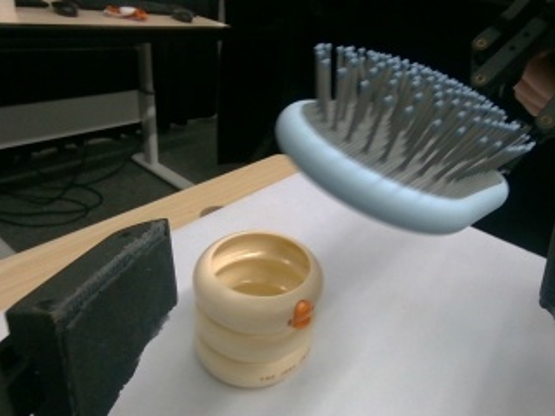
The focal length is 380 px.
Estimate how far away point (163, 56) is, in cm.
200.7
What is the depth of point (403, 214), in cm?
10.1
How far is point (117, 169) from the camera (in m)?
1.799
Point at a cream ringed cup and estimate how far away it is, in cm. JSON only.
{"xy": [255, 316], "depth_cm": 26.1}
